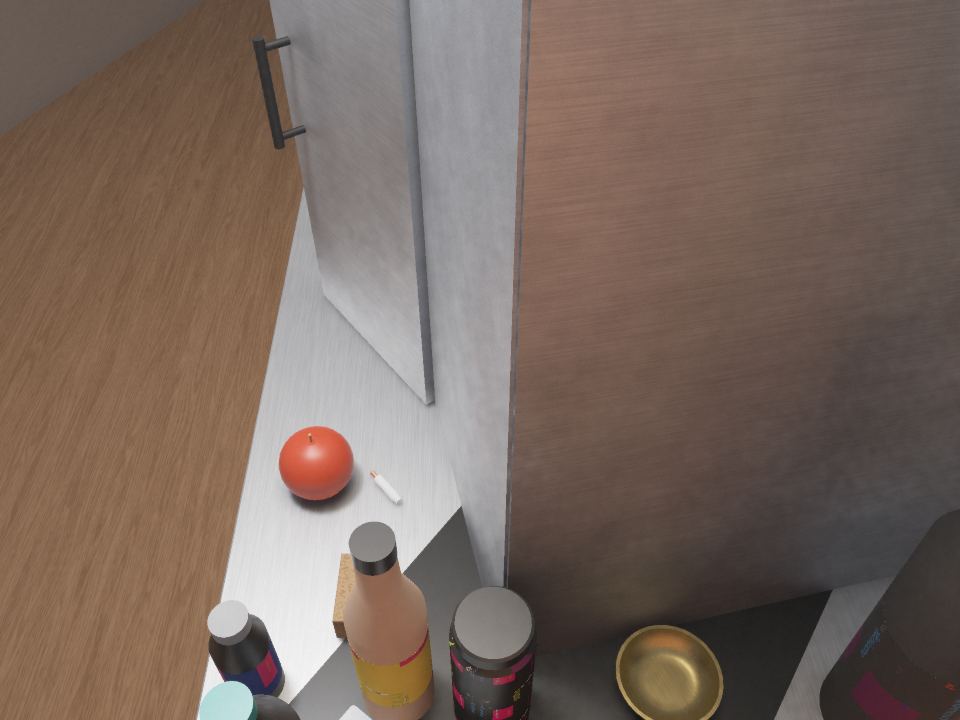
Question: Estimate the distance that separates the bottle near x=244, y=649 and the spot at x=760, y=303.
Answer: 45.0 centimeters

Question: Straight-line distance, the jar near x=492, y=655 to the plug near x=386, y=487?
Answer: 29.8 centimeters

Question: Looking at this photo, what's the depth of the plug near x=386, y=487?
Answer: 82.7 centimeters

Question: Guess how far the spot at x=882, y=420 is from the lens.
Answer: 56.8 centimeters

